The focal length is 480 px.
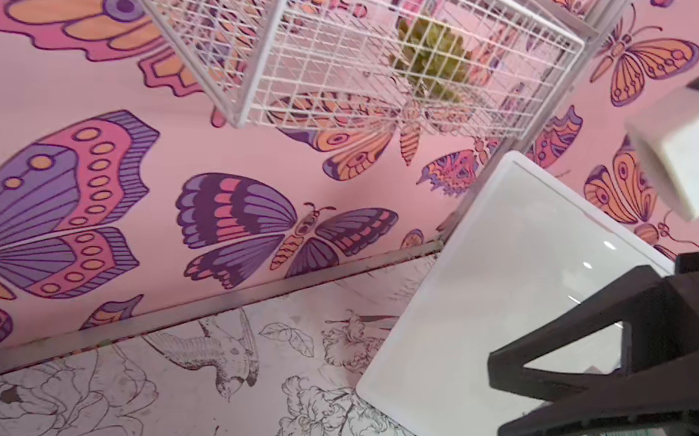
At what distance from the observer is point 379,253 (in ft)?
2.564

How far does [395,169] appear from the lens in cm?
66.6

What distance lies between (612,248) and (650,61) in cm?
38.5

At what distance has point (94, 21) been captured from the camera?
34.0 cm

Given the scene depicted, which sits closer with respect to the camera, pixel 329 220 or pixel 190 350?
pixel 190 350

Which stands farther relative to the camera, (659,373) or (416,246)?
(416,246)

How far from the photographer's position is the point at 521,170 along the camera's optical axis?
46.6cm

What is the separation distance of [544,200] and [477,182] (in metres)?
0.389

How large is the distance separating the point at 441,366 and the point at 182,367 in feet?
0.863

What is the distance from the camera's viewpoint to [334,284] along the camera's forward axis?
67.8 cm

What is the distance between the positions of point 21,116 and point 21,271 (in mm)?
135

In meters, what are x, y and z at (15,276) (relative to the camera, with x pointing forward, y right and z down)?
(0.423, -0.259, 0.046)

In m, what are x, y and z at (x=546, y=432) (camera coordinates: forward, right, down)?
(0.164, 0.072, 0.073)

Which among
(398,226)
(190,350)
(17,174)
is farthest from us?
(398,226)

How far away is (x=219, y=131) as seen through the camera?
45.3 centimetres

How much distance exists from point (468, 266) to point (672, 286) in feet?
1.024

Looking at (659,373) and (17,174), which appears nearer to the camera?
(659,373)

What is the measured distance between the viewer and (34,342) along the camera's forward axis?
47.2cm

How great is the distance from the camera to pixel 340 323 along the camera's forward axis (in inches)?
24.74

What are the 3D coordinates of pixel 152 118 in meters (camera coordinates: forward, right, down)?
(0.407, -0.148, -0.071)

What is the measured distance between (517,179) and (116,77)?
0.345m

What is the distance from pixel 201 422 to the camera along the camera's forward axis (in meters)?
0.459

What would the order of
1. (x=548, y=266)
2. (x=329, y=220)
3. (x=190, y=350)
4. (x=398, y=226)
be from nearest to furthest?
(x=548, y=266) → (x=190, y=350) → (x=329, y=220) → (x=398, y=226)
